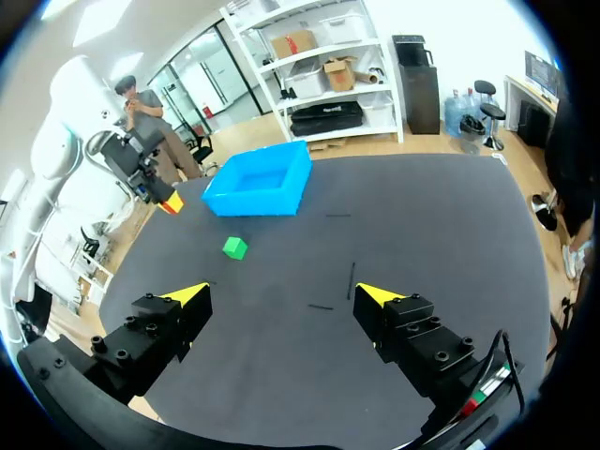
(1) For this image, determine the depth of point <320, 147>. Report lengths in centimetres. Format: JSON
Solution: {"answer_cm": 185.0}
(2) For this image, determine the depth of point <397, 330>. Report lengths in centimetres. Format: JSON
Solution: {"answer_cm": 6.1}
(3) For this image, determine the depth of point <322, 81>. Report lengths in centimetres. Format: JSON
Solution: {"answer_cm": 134.9}
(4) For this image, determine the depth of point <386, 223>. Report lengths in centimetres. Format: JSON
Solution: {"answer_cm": 29.6}
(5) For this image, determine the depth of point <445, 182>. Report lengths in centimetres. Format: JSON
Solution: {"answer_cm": 29.0}
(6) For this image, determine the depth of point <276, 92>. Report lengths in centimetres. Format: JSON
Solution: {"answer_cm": 297.7}
